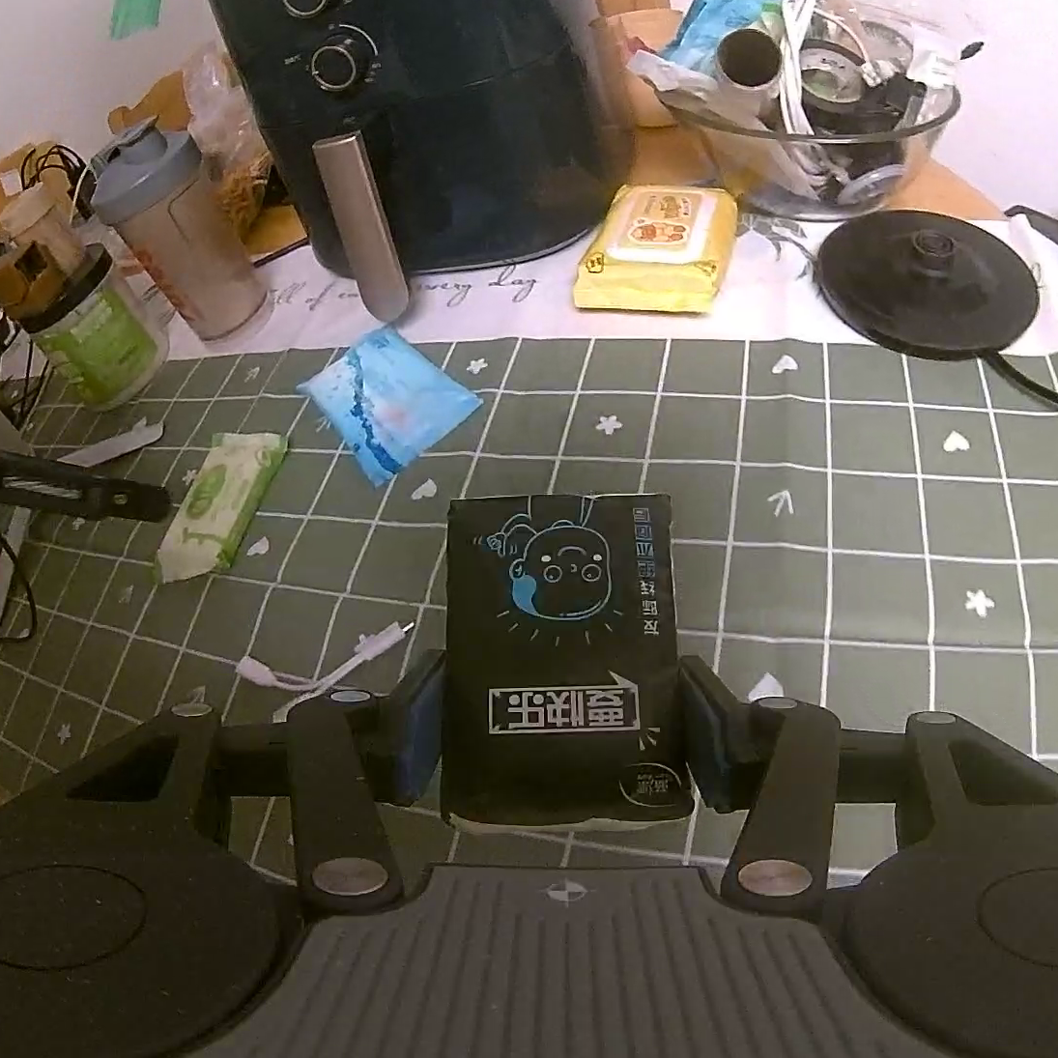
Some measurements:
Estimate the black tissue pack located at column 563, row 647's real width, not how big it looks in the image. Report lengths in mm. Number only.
43
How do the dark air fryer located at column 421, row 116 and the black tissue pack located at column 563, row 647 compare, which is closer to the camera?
black tissue pack
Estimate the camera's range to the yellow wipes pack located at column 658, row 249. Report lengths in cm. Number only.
43.3
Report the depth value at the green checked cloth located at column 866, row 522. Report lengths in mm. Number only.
329
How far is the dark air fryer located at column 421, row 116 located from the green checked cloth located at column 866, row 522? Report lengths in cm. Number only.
35.5
